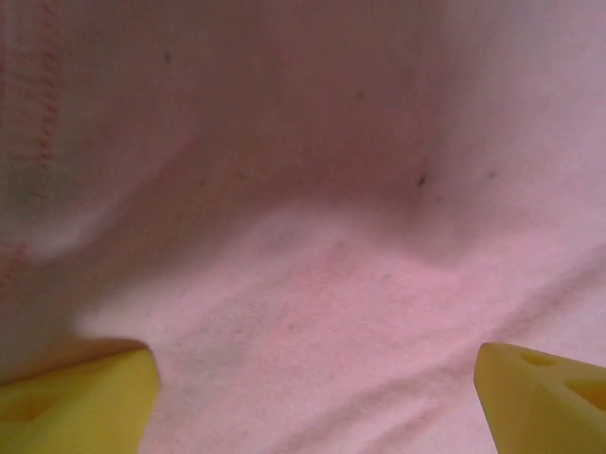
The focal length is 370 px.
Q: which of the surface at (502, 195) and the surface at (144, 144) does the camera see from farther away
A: Farther: the surface at (502, 195)
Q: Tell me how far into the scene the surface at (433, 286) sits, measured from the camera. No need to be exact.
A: 115 millimetres, roughly.
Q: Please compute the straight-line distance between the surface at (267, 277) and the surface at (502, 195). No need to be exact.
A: ~75 millimetres
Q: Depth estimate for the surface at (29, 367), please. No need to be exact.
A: Depth: 82 millimetres.
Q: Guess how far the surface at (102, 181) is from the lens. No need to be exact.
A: Somewhere near 74 millimetres.
